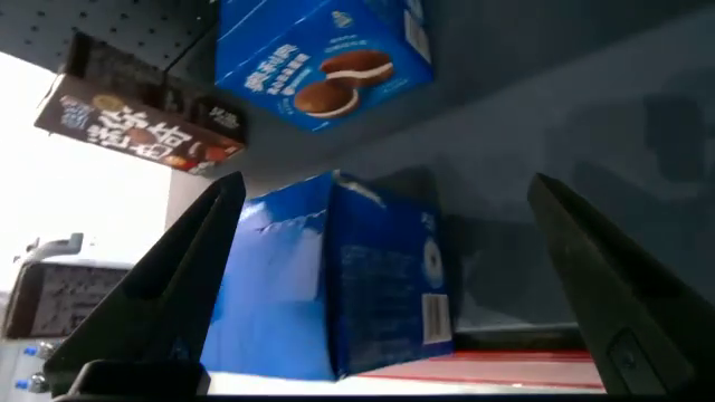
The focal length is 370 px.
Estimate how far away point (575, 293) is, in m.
0.10
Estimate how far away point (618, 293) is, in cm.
7.9
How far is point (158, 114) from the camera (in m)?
0.30
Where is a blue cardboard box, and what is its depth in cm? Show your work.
Location: (335, 279)
Endpoints: (308, 180), (330, 380)
Span in pixels = √((330 - 308)² + (380 - 180)²) = 201 px
Real span ≈ 7.6 cm
Distance = focal length × real span / span in pixels = 370 × 7.6 / 201 = 14.0 cm
